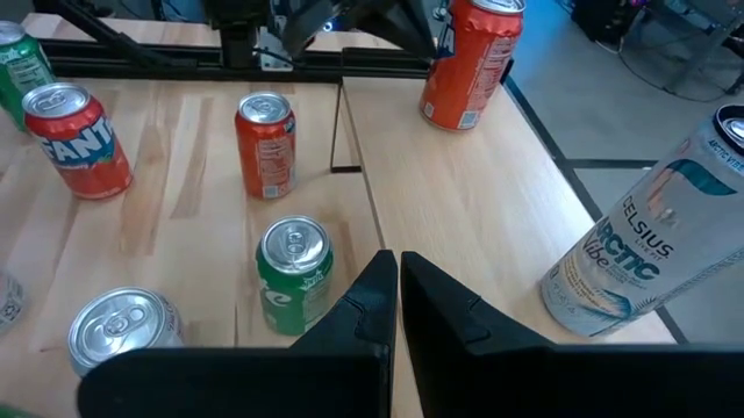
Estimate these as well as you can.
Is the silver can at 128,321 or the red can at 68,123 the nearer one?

the silver can

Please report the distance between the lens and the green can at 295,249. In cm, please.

approximately 30 centimetres

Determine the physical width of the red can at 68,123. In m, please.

approximately 0.07 metres

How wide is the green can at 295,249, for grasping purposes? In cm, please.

approximately 6 centimetres

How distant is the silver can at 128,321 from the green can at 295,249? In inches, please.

approximately 5 inches

